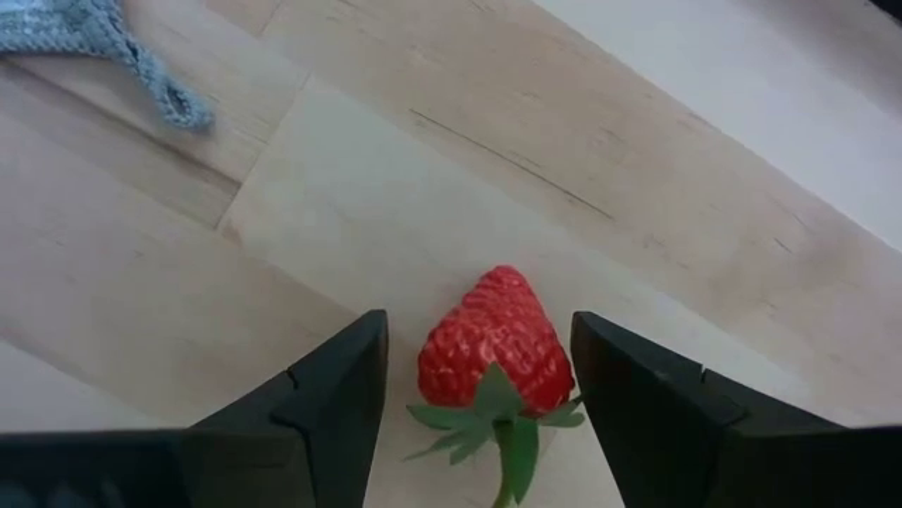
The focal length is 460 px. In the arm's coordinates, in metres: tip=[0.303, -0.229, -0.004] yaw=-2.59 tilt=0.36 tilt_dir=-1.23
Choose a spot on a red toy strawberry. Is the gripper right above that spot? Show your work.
Red toy strawberry: pixel (496, 346)
Going straight down, the gripper lands at: (491, 330)
Offset right in the picture ≈ -0.001 m
Offset up in the picture ≈ 0.000 m
Picture right, in the arm's axes = (cos(yaw), sin(yaw)) = (cos(-2.59), sin(-2.59)) = (-0.852, -0.524)
Picture up, in the arm's axes = (-sin(yaw), cos(yaw)) = (0.524, -0.852)
Move = offset right × picture right + offset up × picture up = -0.001 × (-0.852, -0.524) + 0.000 × (0.524, -0.852) = (0.001, 0.001) m
Target = tip + move = (0.303, -0.229) + (0.001, 0.001) = (0.304, -0.228) m
Distance to move = √(0.001² + 0.001²) = 0.001 m
Lined up (within 0.02 m)? 0.001 < 0.02, so yes
